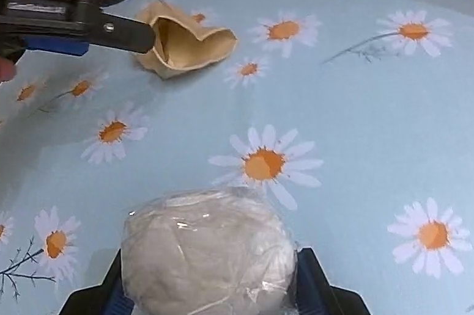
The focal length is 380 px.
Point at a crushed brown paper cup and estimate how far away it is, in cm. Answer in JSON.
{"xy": [184, 47], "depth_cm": 28.9}
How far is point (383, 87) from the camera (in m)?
0.219
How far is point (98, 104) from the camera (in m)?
0.325
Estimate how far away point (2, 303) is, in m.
0.228
